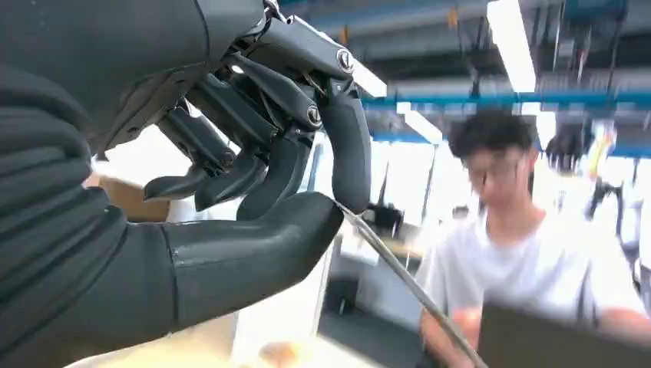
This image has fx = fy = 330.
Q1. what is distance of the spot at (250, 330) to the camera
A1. 57.0 centimetres

